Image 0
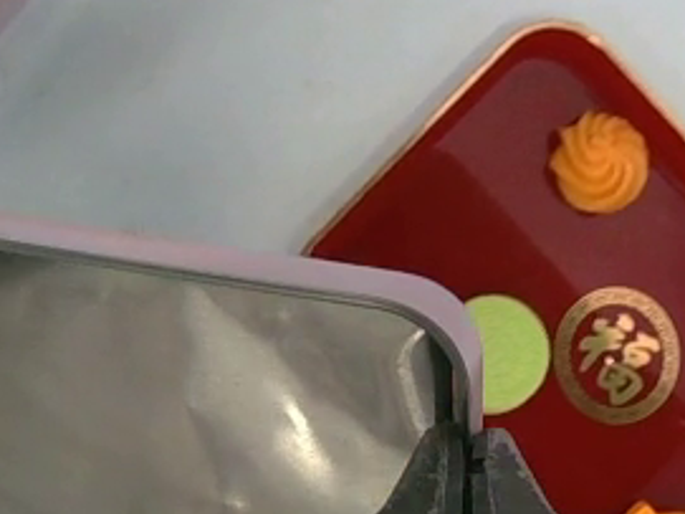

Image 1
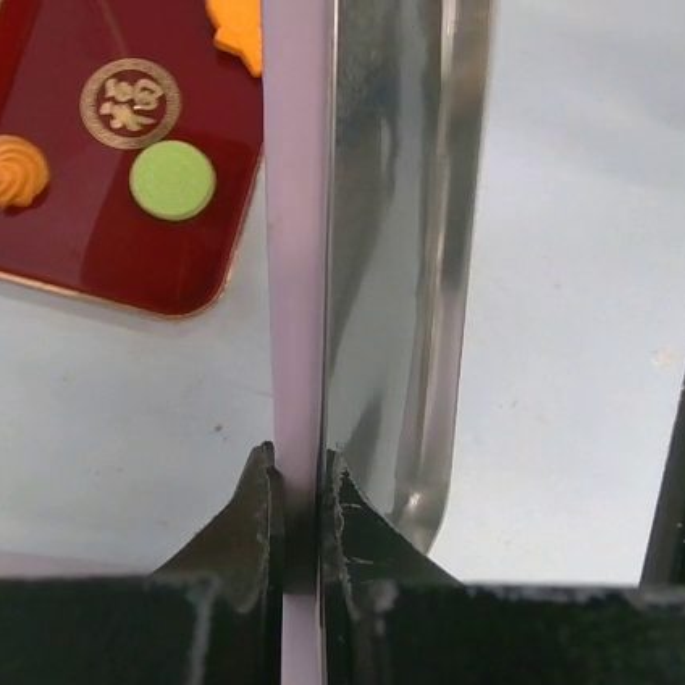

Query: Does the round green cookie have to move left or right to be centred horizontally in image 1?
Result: right
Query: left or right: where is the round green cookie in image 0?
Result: right
